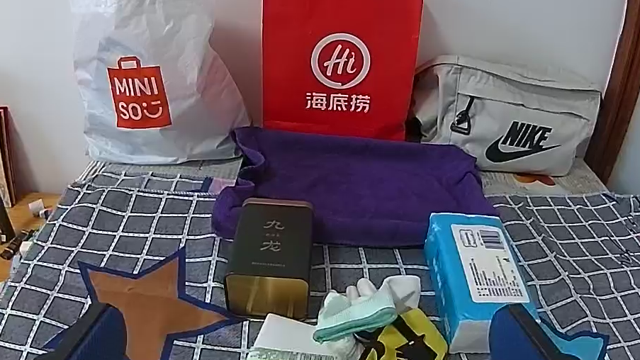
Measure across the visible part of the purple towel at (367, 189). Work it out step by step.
Physical span ≈ 33.9 cm
Endpoints: (236, 182), (485, 197)
Apparent span = √((485 - 236)² + (197 - 182)²) = 249 px
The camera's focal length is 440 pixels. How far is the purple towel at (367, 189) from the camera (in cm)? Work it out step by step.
Depth = focal length × physical span / apparent span = 440 × 33.9 / 249 = 59.9 cm
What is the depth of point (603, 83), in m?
0.759
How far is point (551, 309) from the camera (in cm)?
43.7
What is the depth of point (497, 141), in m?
0.655
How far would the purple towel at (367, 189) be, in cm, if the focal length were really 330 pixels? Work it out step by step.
Depth = focal length × physical span / apparent span = 330 × 33.9 / 249 = 44.9 cm
